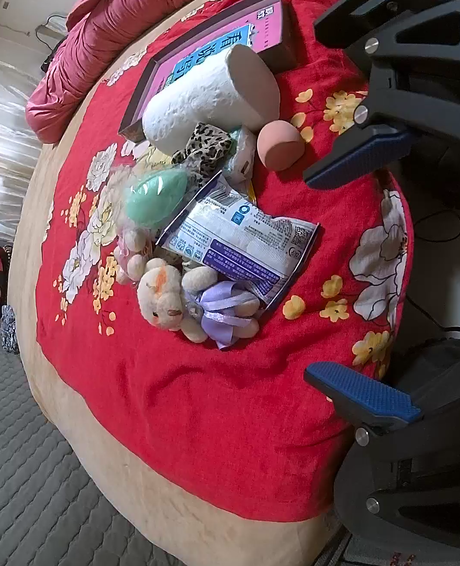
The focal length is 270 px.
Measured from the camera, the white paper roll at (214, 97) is 7 inches away.
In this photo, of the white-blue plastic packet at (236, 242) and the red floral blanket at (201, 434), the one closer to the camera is the white-blue plastic packet.
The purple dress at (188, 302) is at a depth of 8 inches.
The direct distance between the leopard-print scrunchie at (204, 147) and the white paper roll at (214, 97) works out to 2 inches.
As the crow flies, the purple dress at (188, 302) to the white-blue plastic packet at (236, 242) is 2 inches.
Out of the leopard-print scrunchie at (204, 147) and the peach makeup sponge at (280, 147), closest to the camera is the peach makeup sponge.
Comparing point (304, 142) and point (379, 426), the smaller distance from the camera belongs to point (379, 426).
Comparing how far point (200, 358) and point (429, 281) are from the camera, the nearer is point (200, 358).
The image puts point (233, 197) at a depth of 8 inches.
